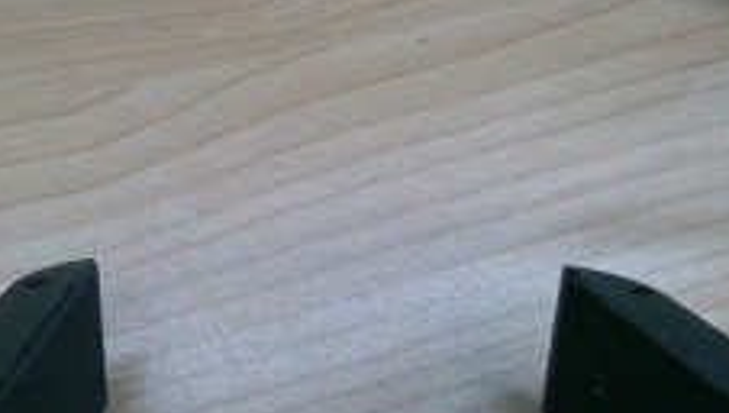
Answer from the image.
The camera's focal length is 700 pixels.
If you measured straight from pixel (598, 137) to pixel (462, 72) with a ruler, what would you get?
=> 2.9 centimeters
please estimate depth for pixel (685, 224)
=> 13.5 centimeters
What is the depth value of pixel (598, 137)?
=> 14.5 centimeters
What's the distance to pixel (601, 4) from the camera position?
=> 16.7 centimeters
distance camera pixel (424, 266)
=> 12.4 centimeters
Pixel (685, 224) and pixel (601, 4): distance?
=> 5.7 centimeters
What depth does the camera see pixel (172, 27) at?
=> 14.8 centimeters
